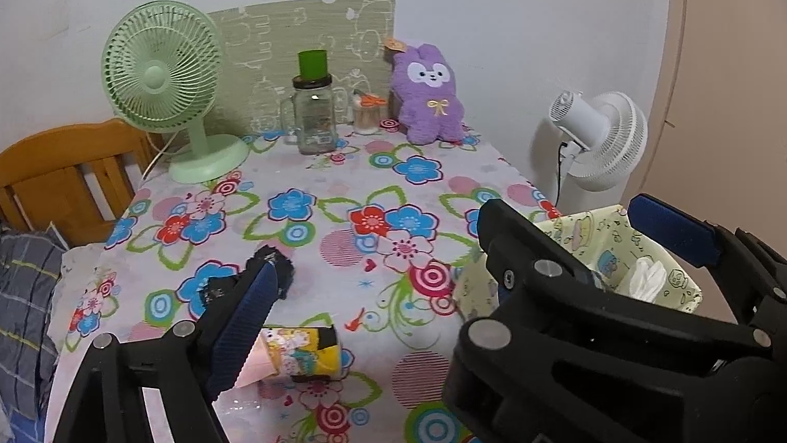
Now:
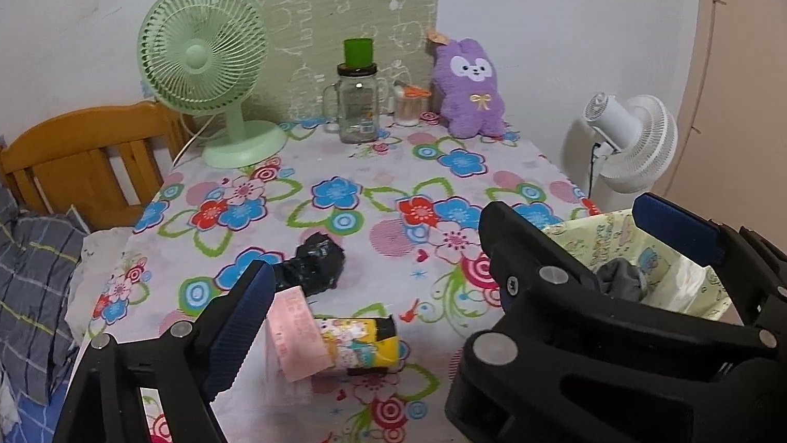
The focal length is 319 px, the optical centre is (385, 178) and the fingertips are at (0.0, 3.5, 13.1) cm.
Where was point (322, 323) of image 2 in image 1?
[268, 332]
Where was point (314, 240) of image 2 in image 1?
[262, 253]
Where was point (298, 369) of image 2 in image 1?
[244, 376]
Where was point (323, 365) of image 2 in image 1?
[267, 372]
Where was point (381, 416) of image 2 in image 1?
[326, 421]
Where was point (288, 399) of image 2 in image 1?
[237, 404]
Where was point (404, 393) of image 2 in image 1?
[347, 400]
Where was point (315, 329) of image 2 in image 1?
[261, 338]
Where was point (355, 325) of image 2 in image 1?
[298, 334]
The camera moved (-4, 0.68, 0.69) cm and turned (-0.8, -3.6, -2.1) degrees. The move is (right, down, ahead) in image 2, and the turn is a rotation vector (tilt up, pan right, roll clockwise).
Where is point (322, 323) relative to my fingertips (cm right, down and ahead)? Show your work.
Same point in image 1: (268, 332)
Lens distortion: too large to triangulate
Depth ≈ 25.0 cm
Right of the camera ≈ -5.4 cm
Down from the camera ≈ 12.4 cm
Offset = (right, down, depth) − fingertips = (-5.4, 12.4, 25.0) − (0.0, 3.5, 13.1) = (-5.4, 8.9, 11.9) cm
Between the fingers? no
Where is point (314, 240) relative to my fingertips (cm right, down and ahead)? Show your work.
Same point in image 1: (262, 253)
Lens distortion: too large to triangulate
Depth ≈ 31.0 cm
Right of the camera ≈ -7.2 cm
Down from the camera ≈ 6.3 cm
Offset = (right, down, depth) − fingertips = (-7.2, 6.3, 31.0) − (0.0, 3.5, 13.1) = (-7.2, 2.8, 17.9) cm
Between the fingers? no
